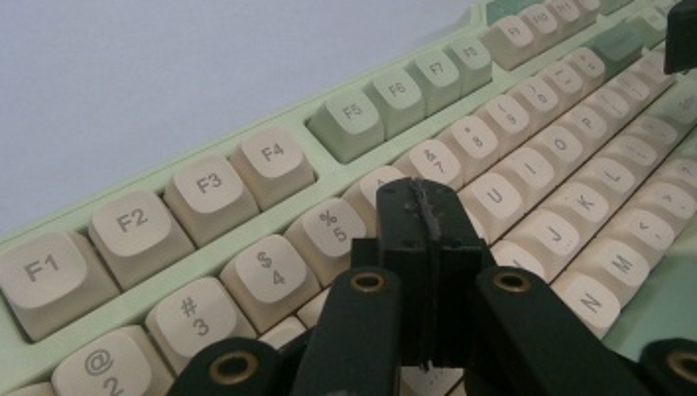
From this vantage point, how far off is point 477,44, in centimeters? approx. 15.8 centimeters
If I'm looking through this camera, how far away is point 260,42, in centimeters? approx. 20.5 centimeters
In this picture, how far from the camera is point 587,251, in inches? approx. 4.9 inches
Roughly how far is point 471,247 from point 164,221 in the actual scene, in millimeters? approx. 69 millimeters
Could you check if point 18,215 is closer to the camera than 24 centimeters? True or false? true
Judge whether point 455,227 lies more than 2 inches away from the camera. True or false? true
